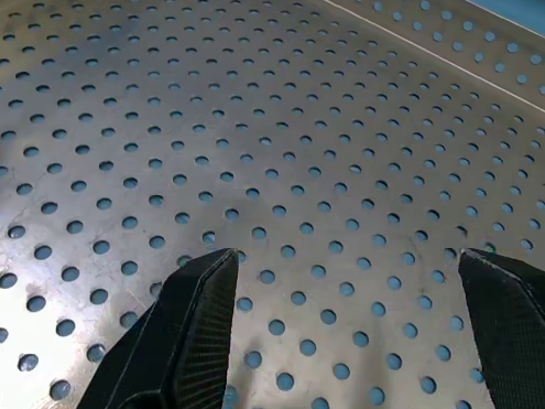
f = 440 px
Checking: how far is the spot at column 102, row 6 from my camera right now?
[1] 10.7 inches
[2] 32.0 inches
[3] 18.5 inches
[1] 10.7 inches
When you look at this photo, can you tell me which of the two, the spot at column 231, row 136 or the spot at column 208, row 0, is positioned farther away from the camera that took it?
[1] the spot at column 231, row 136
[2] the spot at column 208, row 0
[2] the spot at column 208, row 0
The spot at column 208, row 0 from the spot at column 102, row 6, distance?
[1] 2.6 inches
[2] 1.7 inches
[1] 2.6 inches
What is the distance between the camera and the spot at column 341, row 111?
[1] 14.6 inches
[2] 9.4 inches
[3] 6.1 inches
[2] 9.4 inches
